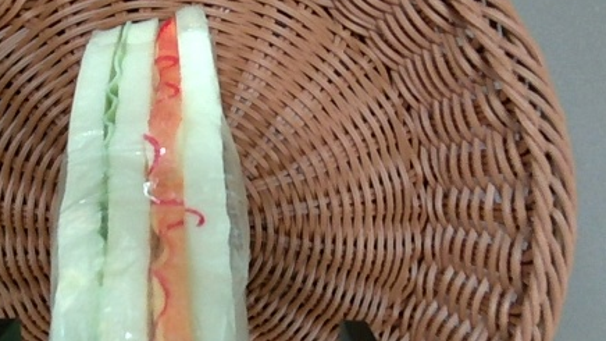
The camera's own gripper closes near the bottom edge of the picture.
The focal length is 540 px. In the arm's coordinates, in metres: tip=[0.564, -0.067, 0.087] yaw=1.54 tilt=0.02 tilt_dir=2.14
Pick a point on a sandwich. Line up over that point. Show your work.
Sandwich: at (149, 274)
Where the gripper would land: (184, 329)
Offset right in the picture ≈ -0.007 m
Offset up in the picture ≈ 0.025 m
Picture right, in the arm's axes = (cos(yaw), sin(yaw)) = (cos(1.54), sin(1.54)) = (0.031, 1.000)
Picture up, in the arm's axes = (-sin(yaw), cos(yaw)) = (-1.000, 0.031)
Move = offset right · picture right + offset up · picture up = -0.007 · (0.031, 1.000) + 0.025 · (-1.000, 0.031) = (-0.025, -0.006) m
Target = tip + move = (0.564, -0.067) + (-0.025, -0.006) = (0.539, -0.073) m
Length of the move = √((-0.025)² + (-0.006)²) = 0.026 m
Lined up before moving (within 0.02 m)? 0.026 ≥ 0.02, so no
